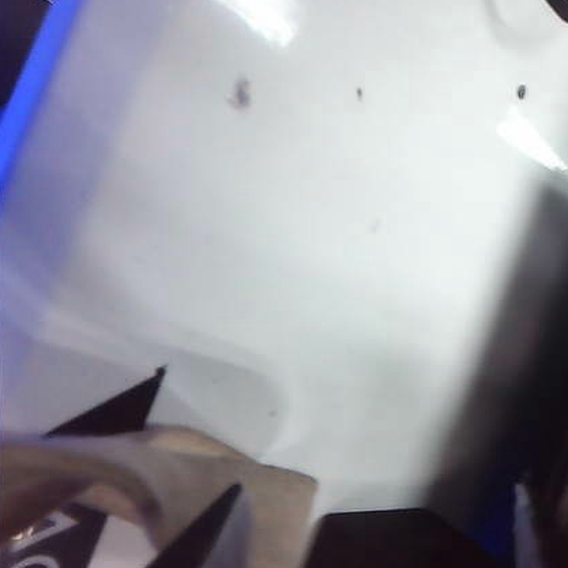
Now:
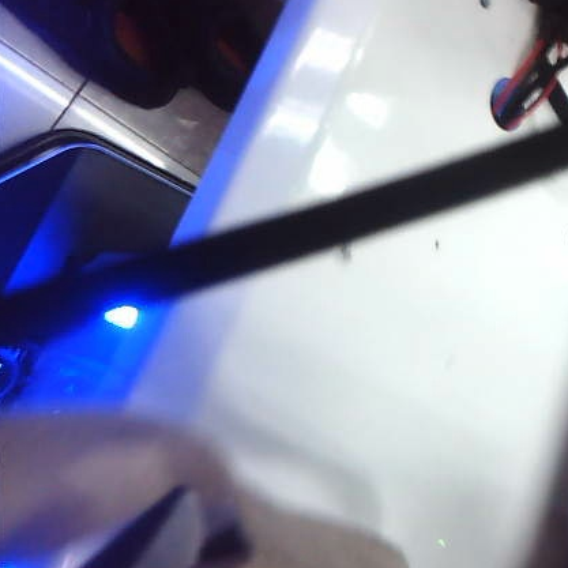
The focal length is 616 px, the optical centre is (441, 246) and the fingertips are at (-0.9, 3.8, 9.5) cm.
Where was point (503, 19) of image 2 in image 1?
out of view
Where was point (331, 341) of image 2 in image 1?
[228, 199]
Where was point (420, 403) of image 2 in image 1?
[337, 272]
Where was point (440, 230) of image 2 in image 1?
[363, 76]
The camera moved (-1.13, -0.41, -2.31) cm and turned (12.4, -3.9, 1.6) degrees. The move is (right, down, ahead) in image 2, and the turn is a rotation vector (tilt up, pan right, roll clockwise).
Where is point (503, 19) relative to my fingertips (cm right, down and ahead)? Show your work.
Same point in image 1: out of view, so can't triangulate
Depth ≈ 23.0 cm
Right of the camera = (x - centre x) · depth / focal length = (503 - 441) · 23.0 / 616 = 2.3 cm
Down from the camera = (y - centre y) · depth / focal length = (19 - 246) · 23.0 / 616 = -8.5 cm
From the fingertips = (right, down, depth) - fingertips = (2.3, -8.5, 23.0) - (-0.9, 3.8, 9.5) = (3.2, -12.3, 13.5) cm
If I closed now, would that point be between the fingertips? no
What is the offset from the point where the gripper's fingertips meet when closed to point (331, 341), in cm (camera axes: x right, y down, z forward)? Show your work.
Same point in image 1: (228, 199)
Lens distortion: small
Corrected for the turn = (228, 199) rotated by (-12.4, 3.9, -1.6) degrees = (273, 338)
Parallax in x = 273 - 331 = -58 px
Pixels from centre = 273 - 441 = -168 px
Depth = (focal length · move right - pixels from centre · move ahead) / parallax = (616 · (-1.13) - (-168) · (-2.31)) / (-58) = (-696.08 - 388.08) / (-58) = -1084.16 / (-58) = 18.7 cm
Right of the camera = (x - centre x) · depth / focal length = (331 - 441) · 18.7 / 616 = -3.3 cm
Down from the camera = (y - centre y) · depth / focal length = (341 - 246) · 18.7 / 616 = 2.9 cm
From the fingertips = (right, down, depth) - fingertips = (-3.3, 2.9, 18.7) - (-0.9, 3.8, 9.5) = (-2.4, -0.9, 9.2) cm
If I closed now, would that point be between the fingertips? no
